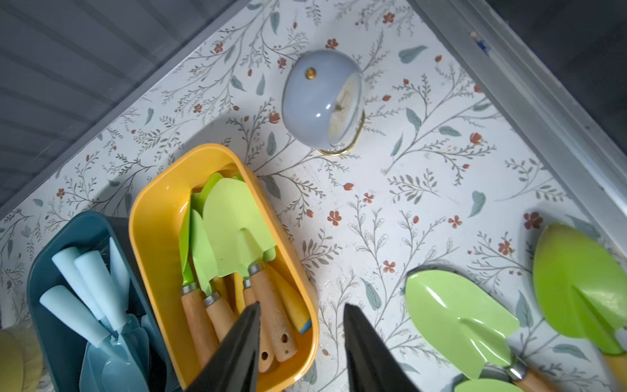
Query: What's the spacing between the jaw tips and the wooden handle seen at (273, 312), in metres?
Result: 0.139 m
Query: Please report the distance between the fingertips and the yellow box seen at (157, 211). Measure in metres.
Result: 0.264 m
